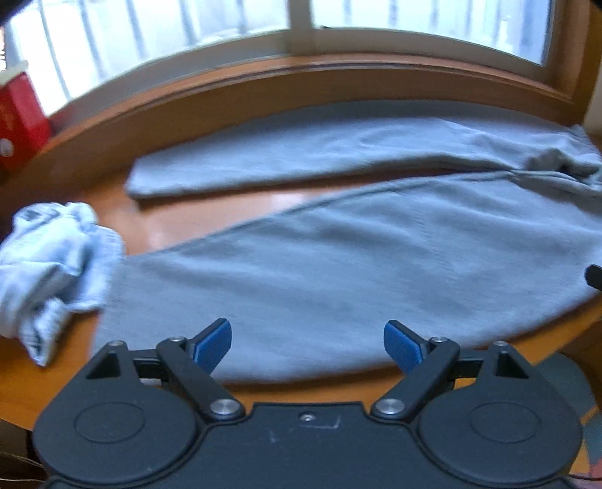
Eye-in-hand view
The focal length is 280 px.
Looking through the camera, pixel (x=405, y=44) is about 42 cm away.
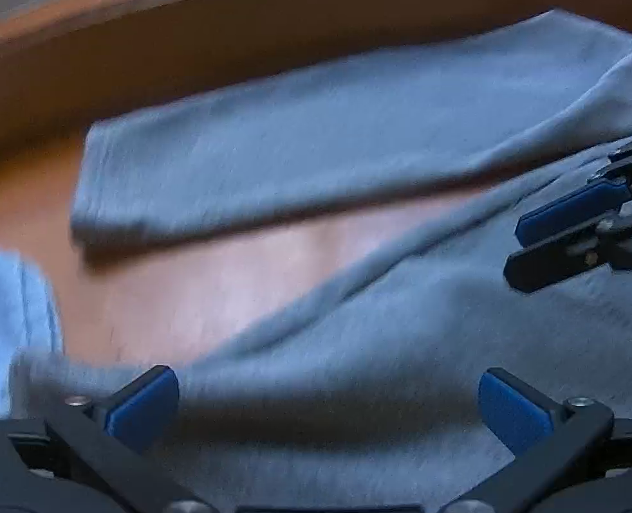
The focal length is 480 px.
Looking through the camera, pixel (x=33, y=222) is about 29 cm away.
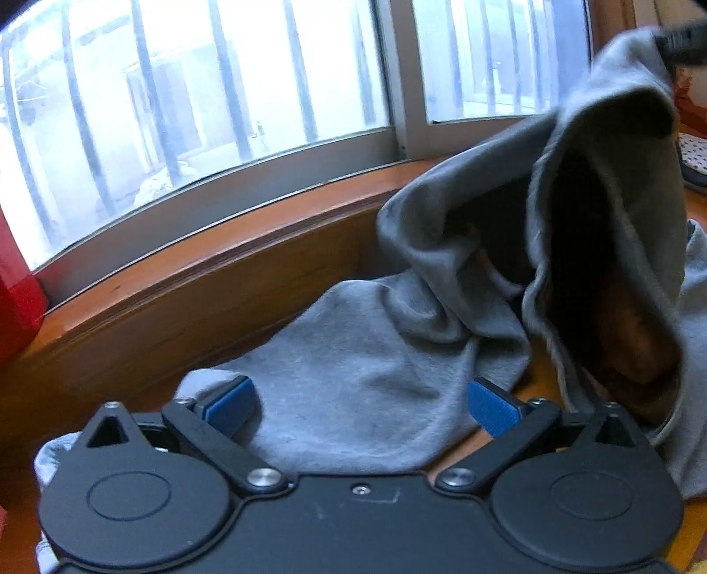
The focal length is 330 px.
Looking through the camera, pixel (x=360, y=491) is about 6 cm away.
